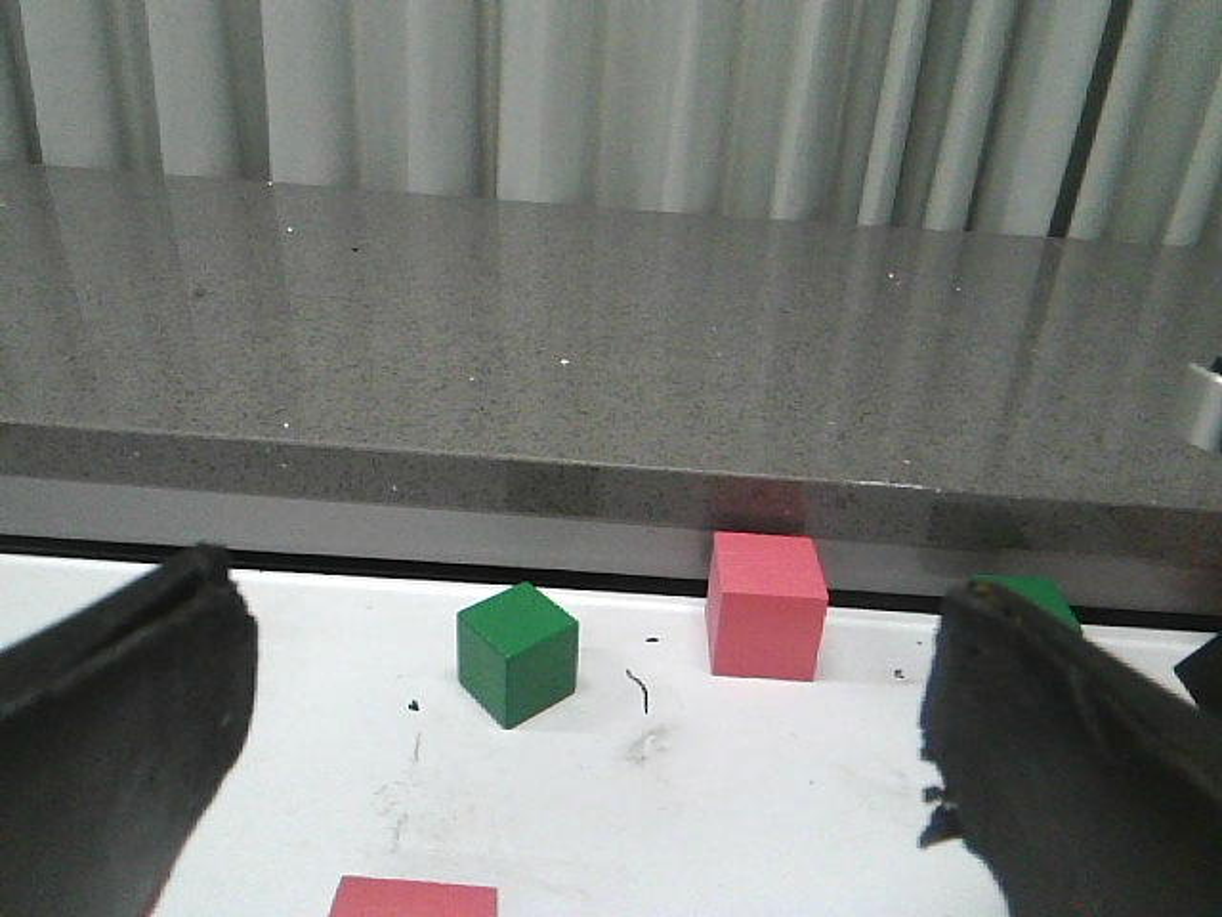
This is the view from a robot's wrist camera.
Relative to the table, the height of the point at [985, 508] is 0.082m.
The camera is 0.378m above the table.
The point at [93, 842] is 0.313m above the table.
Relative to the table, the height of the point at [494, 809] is 0.000m.
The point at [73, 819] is 0.316m above the table.
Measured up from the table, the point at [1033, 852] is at 0.307m.
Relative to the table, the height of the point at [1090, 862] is 0.313m.
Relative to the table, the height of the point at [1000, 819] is 0.306m.
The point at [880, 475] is 0.093m above the table.
